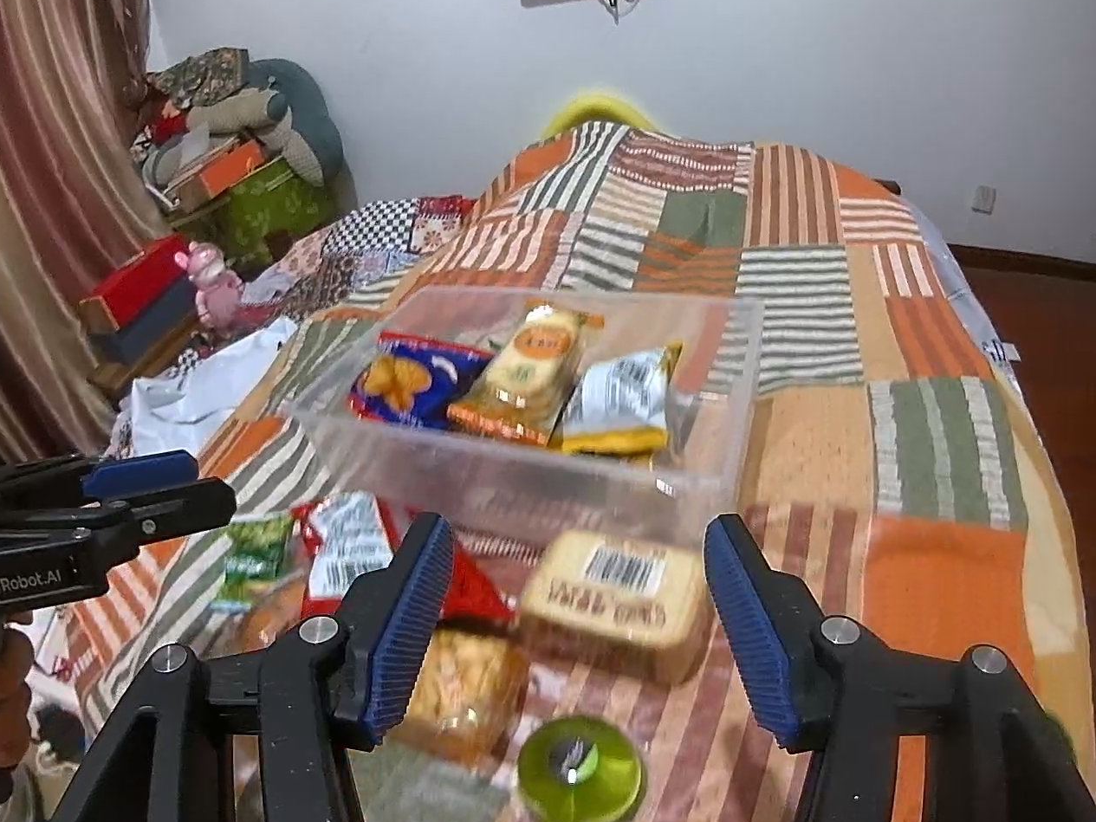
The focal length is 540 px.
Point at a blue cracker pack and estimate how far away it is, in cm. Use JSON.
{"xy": [410, 377], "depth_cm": 28.8}
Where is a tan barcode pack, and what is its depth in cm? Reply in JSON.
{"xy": [618, 593], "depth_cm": 21.2}
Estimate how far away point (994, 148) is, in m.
1.16
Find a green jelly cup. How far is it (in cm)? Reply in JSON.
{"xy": [579, 775], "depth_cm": 14.4}
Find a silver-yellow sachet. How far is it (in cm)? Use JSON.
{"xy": [622, 398], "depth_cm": 26.9}
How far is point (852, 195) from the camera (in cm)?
59.8
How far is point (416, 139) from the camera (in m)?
1.57
